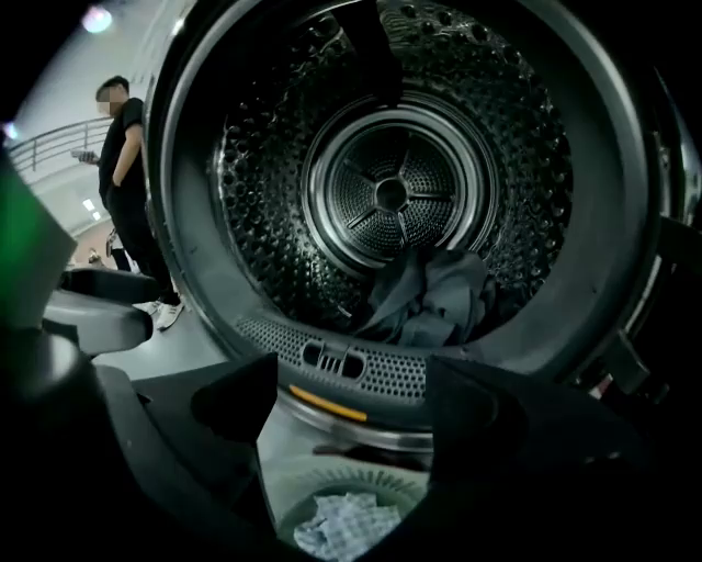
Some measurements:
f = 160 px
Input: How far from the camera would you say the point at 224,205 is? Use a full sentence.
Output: In this image, the depth of the point at 224,205 is roughly 0.273 m.
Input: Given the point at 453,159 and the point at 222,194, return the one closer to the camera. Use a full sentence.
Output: The nearer to the camera, of the point at 453,159 and the point at 222,194, is the point at 222,194.
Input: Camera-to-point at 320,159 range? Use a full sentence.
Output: The range from the camera to the point at 320,159 is 0.452 m.
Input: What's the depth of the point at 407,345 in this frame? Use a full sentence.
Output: The point at 407,345 appears at a camera distance of 0.201 m.
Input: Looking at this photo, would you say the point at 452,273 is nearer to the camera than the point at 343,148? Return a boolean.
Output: True
